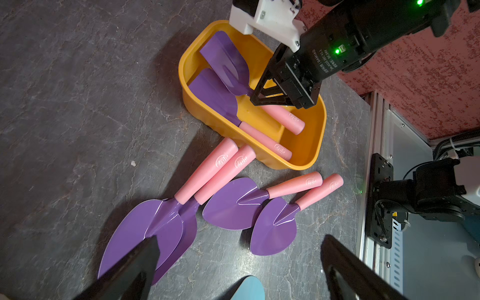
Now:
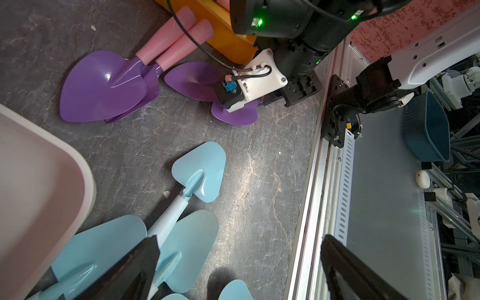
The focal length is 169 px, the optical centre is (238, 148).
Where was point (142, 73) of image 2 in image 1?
[179, 210]
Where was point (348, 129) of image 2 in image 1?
[394, 218]
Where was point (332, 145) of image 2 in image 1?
[378, 245]
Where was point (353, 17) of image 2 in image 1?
moved
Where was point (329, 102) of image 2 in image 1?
[372, 191]
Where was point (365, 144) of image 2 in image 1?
[414, 235]
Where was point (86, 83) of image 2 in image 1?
[124, 246]
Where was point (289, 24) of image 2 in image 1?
moved
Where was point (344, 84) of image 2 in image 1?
[387, 163]
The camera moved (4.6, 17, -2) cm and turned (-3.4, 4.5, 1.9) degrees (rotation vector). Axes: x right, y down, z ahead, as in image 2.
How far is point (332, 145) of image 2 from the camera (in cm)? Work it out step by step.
In image 1: (378, 245)
Lens distortion: small, but non-square pixels can throw off triangulation
Estimated depth ≈ 41.5 cm
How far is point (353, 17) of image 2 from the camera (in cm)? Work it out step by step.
In image 1: it moved, so can't triangulate
Estimated depth ≈ 14.7 cm
